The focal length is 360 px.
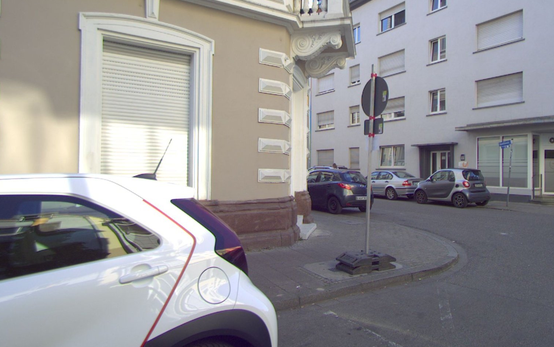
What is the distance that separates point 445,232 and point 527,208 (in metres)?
7.05

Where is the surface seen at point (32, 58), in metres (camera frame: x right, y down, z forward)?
(-3.31, -1.50, 4.99)

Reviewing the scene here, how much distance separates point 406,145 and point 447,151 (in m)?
2.85

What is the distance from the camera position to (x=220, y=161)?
21.1ft

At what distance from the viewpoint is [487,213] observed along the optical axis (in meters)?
11.4

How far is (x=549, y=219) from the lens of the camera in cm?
1012

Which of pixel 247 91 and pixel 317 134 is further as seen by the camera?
pixel 317 134

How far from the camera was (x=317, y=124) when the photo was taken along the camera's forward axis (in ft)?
96.4

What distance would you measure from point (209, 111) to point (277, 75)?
154 centimetres

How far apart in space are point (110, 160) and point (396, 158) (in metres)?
19.1

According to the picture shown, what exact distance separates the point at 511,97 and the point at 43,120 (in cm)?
1805

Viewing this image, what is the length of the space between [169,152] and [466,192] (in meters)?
12.3

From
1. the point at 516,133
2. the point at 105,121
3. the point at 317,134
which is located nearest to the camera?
the point at 105,121

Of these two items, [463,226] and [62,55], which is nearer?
[62,55]

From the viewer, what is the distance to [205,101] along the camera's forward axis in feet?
20.5

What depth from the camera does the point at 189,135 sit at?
6.21 metres

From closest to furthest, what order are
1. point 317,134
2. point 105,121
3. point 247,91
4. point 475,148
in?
1. point 105,121
2. point 247,91
3. point 475,148
4. point 317,134

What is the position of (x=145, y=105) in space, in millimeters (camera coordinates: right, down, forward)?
(-2159, -1071, 6003)

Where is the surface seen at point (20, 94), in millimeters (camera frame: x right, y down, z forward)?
(-3438, -1017, 4954)

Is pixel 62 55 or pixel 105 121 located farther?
pixel 105 121

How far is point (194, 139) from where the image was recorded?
6.21 metres

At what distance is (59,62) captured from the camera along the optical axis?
16.9 ft

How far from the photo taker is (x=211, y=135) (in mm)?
6315
